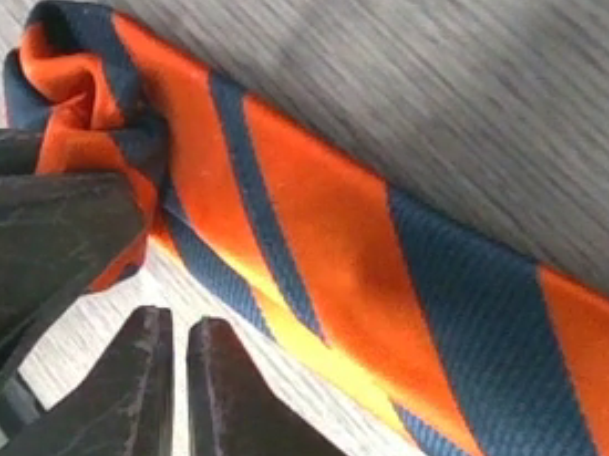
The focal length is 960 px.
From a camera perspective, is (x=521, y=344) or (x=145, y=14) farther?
(x=145, y=14)

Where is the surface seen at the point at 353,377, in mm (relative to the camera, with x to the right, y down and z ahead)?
(8, 25, 166)

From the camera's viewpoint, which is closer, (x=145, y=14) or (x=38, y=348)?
(x=145, y=14)

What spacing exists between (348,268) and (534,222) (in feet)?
0.10

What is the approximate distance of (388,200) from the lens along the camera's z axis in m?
0.14

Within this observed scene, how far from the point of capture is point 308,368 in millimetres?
182

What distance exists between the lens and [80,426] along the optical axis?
9.3 cm

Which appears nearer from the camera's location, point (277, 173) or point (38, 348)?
point (277, 173)

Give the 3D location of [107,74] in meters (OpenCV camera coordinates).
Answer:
(-0.036, -0.028, 0.170)

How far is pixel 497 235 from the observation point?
0.14 m

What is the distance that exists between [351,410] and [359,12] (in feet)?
0.25

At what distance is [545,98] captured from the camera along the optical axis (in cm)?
12.4

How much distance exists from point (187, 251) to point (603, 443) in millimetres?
86

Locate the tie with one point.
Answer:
[377, 271]

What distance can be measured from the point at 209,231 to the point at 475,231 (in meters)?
0.05

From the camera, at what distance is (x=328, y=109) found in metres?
0.15

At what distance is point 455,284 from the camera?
138mm

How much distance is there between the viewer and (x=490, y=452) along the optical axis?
0.14 meters
